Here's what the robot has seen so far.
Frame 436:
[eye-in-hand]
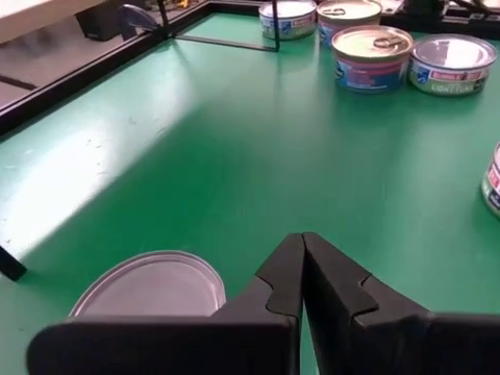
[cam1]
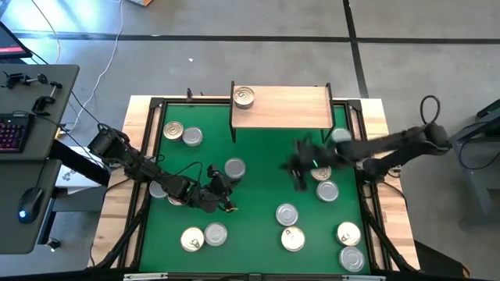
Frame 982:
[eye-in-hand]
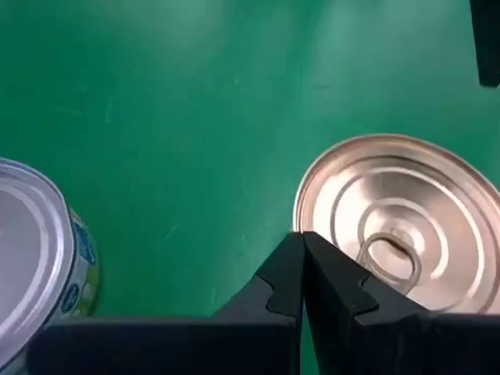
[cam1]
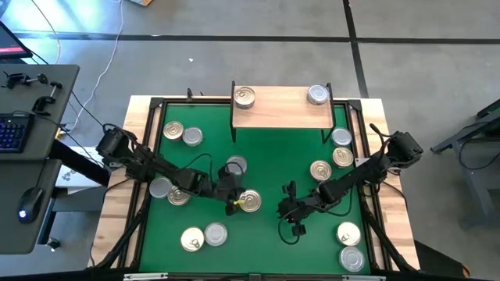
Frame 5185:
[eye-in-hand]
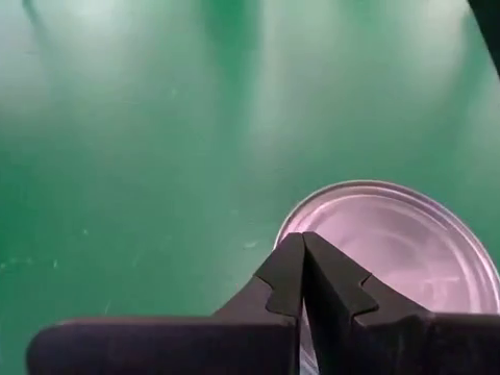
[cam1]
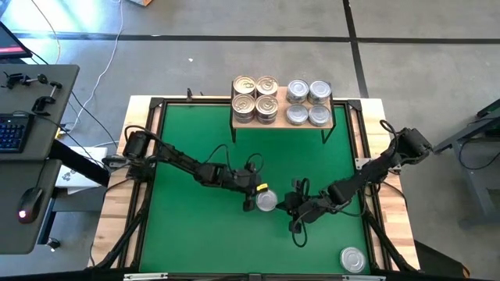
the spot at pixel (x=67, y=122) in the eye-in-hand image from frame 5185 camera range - 0.202 m
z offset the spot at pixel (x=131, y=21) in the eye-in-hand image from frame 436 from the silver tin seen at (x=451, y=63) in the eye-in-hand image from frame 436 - 0.228 m
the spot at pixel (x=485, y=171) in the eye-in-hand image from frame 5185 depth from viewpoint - 0.183 m
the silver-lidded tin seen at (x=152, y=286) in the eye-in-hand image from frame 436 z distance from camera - 0.185 m
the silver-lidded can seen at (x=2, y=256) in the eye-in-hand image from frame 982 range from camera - 0.110 m
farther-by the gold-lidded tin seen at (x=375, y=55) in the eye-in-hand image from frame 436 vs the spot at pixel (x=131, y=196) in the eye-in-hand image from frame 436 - 0.044 m
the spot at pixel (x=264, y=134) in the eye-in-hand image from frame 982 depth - 0.175 m
